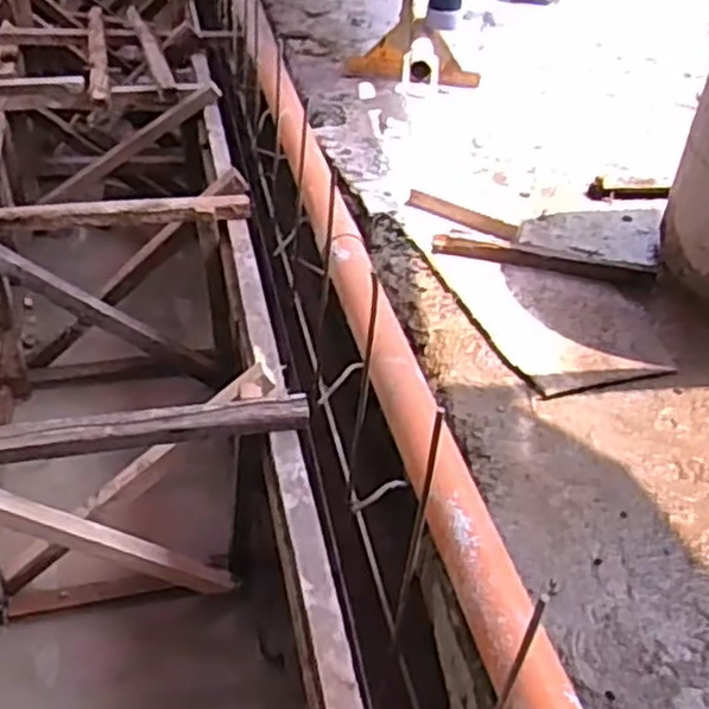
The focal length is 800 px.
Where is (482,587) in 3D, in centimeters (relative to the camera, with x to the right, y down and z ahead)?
(15.6, 28.4, 96.9)

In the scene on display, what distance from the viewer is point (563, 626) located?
3.309 ft

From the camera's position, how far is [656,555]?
108.8cm

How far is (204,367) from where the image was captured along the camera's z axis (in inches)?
74.67

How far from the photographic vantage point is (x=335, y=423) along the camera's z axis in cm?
149.2

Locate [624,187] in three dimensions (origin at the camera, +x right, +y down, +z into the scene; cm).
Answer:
(57.9, -36.0, 171.6)

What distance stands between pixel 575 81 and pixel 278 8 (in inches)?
38.71

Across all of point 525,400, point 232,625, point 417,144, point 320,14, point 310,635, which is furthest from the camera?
point 320,14

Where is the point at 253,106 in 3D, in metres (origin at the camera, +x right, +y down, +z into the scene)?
(-0.287, -0.705, 2.280)

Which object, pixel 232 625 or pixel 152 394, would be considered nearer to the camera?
pixel 232 625

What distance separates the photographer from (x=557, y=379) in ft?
4.339

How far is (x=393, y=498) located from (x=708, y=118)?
851mm

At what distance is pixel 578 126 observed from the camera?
199.5cm

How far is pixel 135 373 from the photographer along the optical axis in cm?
205.1

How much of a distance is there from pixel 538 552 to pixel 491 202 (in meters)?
0.847

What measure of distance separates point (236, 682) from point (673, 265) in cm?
113.2

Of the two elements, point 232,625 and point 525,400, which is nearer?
point 525,400

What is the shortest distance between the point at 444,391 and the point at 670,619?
19.60 inches

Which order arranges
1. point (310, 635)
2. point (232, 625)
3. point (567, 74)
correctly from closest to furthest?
1. point (310, 635)
2. point (232, 625)
3. point (567, 74)

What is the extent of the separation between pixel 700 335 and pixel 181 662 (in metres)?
1.133

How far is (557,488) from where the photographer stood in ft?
3.858

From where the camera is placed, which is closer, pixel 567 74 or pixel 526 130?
pixel 526 130

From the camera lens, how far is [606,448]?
48.48 inches
